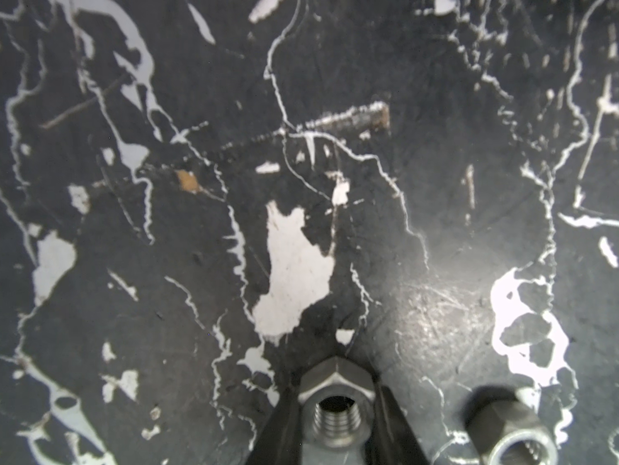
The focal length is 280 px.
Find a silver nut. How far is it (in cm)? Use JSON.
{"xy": [503, 455], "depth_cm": 9.0}
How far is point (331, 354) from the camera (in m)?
0.086
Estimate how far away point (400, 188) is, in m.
0.076
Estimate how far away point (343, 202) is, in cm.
7.7
